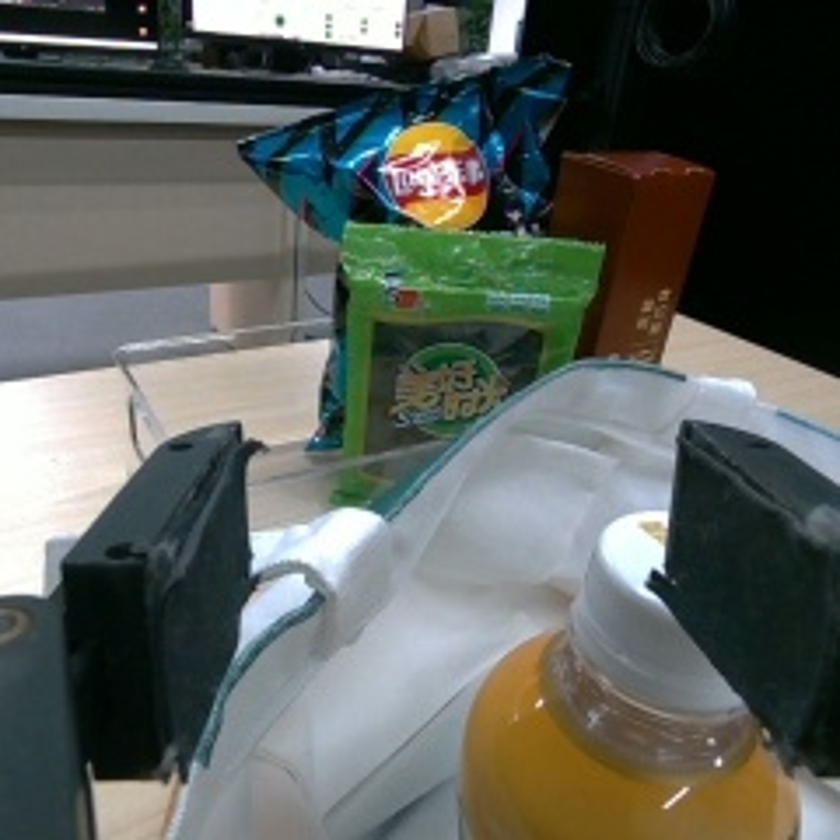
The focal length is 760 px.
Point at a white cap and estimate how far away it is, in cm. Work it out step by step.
Pixel: (631, 638)
Edge pixels: (603, 536), (672, 708)
Size in the image = √((672 - 603)² + (708 - 536)²) = 185 px
True size ≈ 2.8 cm
Distance = focal length · true size / size in the image = 760 · 2.8 / 185 = 11.5 cm
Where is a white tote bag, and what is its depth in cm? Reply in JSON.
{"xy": [376, 719], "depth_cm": 28.4}
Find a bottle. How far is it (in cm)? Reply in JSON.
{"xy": [614, 750], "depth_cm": 12.2}
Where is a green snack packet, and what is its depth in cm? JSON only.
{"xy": [467, 302], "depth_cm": 34.2}
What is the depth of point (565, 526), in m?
0.294
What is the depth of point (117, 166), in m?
1.517
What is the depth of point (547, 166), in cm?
40.2
